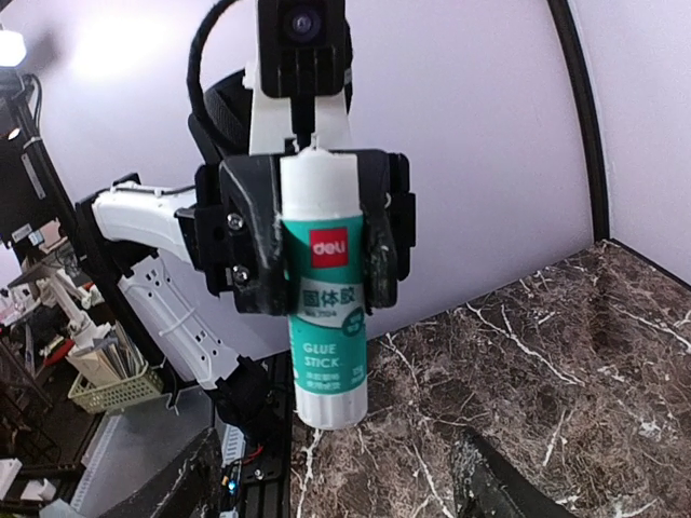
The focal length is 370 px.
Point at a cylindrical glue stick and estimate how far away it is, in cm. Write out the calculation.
Pixel: (322, 215)
Opposite edges: (292, 290), (362, 287)
Apparent span = √((362 − 292)² + (290 − 287)²) = 70 px
Physical span ≈ 1.9 cm
Distance from the camera = focal length × physical span / apparent span = 370 × 1.9 / 70 = 10.0 cm
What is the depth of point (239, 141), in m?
0.216
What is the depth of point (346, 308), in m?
0.098
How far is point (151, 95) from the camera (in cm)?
52.4
